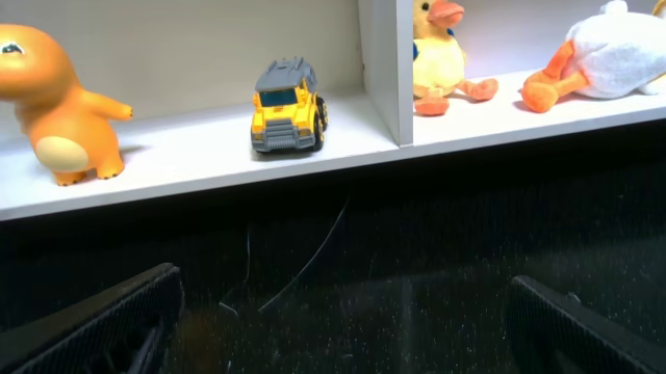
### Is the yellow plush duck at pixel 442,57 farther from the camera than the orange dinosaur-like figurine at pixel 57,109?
yes

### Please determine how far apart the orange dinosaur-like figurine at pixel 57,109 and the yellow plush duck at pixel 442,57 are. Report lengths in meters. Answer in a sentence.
The orange dinosaur-like figurine at pixel 57,109 and the yellow plush duck at pixel 442,57 sit about 0.355 meters from each other.

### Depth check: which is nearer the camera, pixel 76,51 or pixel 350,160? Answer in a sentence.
In this photo, of pixel 76,51 and pixel 350,160, the one closer to the camera is pixel 350,160.

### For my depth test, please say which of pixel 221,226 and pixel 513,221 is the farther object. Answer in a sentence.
Given pixel 221,226 and pixel 513,221, the farther one from the lens is pixel 221,226.

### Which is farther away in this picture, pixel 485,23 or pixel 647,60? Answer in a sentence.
Of pixel 485,23 and pixel 647,60, the more distant from the viewpoint is pixel 485,23.

